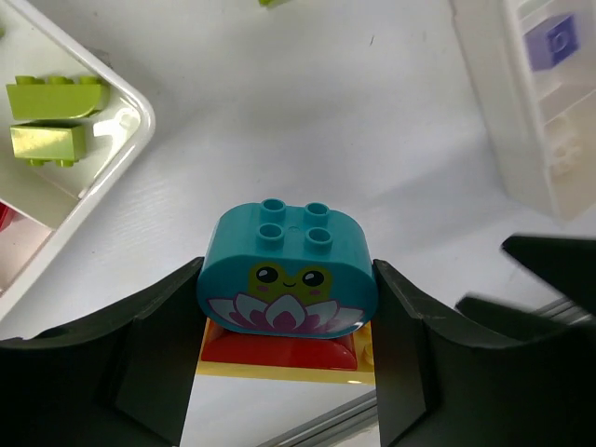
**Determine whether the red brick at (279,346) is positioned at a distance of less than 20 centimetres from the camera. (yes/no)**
yes

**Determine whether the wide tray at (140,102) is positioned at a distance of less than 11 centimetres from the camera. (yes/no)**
no

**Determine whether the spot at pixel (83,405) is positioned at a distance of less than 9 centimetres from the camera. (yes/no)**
yes

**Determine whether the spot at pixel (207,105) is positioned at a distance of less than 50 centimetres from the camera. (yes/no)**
yes

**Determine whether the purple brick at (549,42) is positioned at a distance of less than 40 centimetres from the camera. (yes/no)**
yes

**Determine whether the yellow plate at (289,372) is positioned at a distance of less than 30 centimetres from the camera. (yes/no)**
yes

